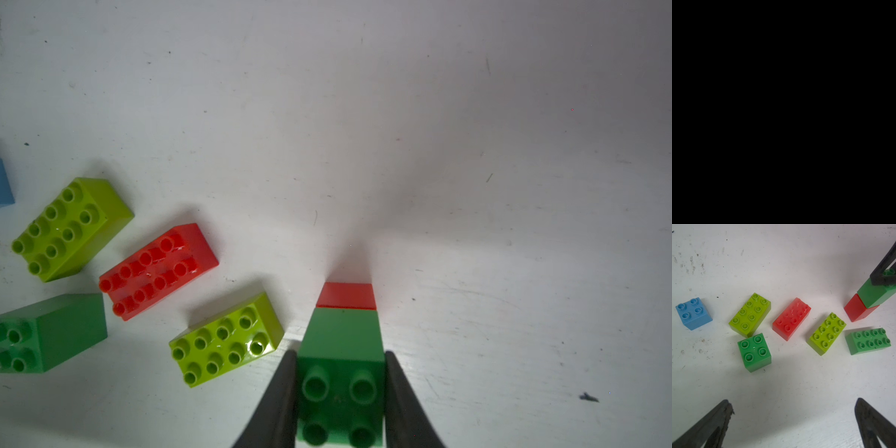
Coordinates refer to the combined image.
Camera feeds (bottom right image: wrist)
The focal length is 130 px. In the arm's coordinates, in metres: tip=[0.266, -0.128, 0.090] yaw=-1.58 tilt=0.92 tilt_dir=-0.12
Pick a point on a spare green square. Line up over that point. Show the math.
Spare green square: at (755, 352)
Spot straight below the gripper: (785, 402)
Gap right in the image: about -0.040 m
Gap up in the image: about 0.051 m
Image right, in the arm's axes = (cos(yaw), sin(yaw)) = (cos(-1.58), sin(-1.58)) = (-0.009, -1.000)
Image up, in the arm's axes = (-sin(yaw), cos(yaw)) = (1.000, -0.009)
Move = gap right * image right + gap up * image up = -0.040 * (-0.009, -1.000) + 0.051 * (1.000, -0.009) = (0.051, 0.040) m
Goal = tip + move = (0.266, -0.128) + (0.051, 0.040) = (0.317, -0.088) m
Distance to move = sqrt(0.051^2 + 0.040^2) = 0.065 m
Lined up before the move (within 0.02 m)? 0.065 >= 0.02, so no
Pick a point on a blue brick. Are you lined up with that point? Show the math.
Blue brick: at (694, 313)
Spot straight below the gripper: (785, 402)
Gap right in the image: about -0.132 m
Gap up in the image: about 0.106 m
Image right, in the arm's axes = (cos(yaw), sin(yaw)) = (cos(-1.58), sin(-1.58)) = (-0.009, -1.000)
Image up, in the arm's axes = (-sin(yaw), cos(yaw)) = (1.000, -0.009)
Move = gap right * image right + gap up * image up = -0.132 * (-0.009, -1.000) + 0.106 * (1.000, -0.009) = (0.107, 0.131) m
Goal = tip + move = (0.266, -0.128) + (0.107, 0.131) = (0.373, 0.003) m
Distance to move = sqrt(0.107^2 + 0.131^2) = 0.169 m
Lined up (within 0.02 m)? 0.169 >= 0.02, so no
